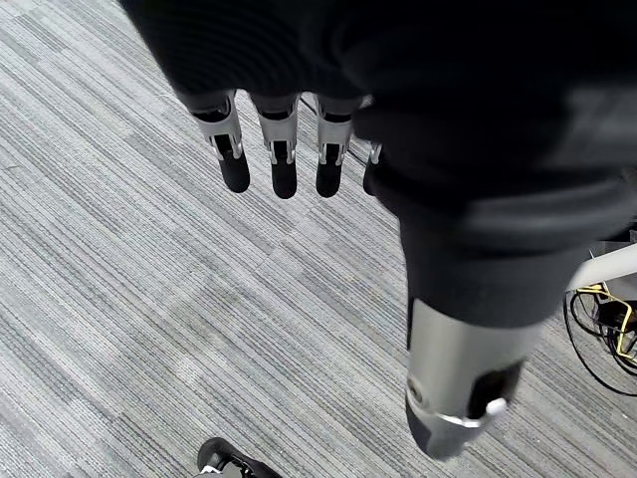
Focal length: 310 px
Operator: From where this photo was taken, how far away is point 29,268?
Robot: about 56.2 centimetres
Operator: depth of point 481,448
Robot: about 58.6 centimetres
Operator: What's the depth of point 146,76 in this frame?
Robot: about 75.0 centimetres
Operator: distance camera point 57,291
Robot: about 55.7 centimetres
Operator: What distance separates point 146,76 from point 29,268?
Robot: about 50.5 centimetres
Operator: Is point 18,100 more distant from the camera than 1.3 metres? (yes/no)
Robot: no
